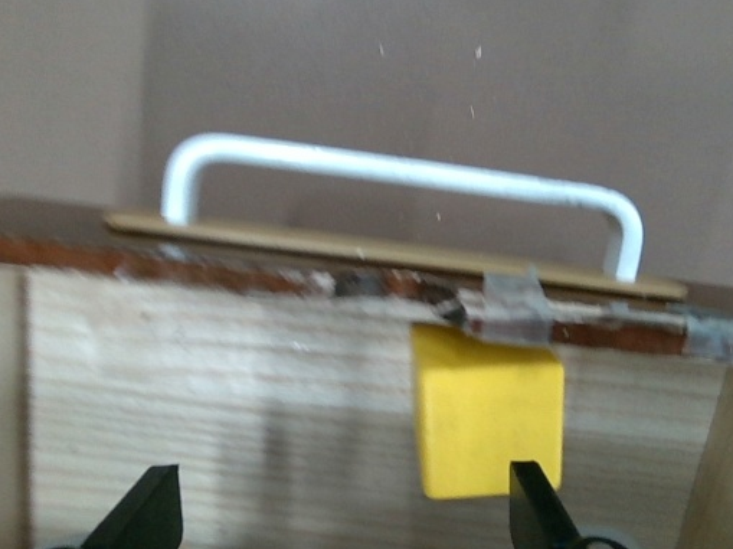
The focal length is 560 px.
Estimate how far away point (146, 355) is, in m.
0.23
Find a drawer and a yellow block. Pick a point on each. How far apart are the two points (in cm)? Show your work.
Drawer: pixel (340, 519), depth ≈ 24.8 cm
Yellow block: pixel (484, 411), depth ≈ 18.2 cm
Gap in the image plane ≈ 8.3 cm
Depth gap = 24.8 − 18.2 = 6.6 cm
Distance = √(gap in the image plane² + depth gap²) = √(8.3² + 6.6²) = 10.6 cm
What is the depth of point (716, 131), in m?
0.33
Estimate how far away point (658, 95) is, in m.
0.32
